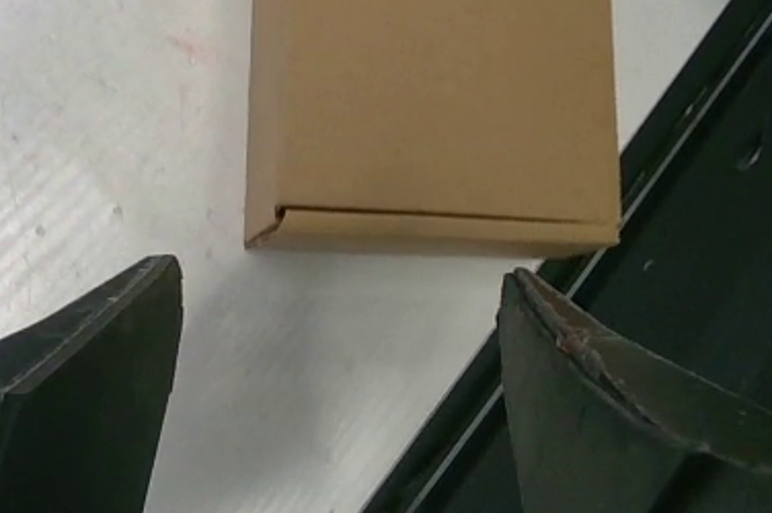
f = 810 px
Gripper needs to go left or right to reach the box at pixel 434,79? right
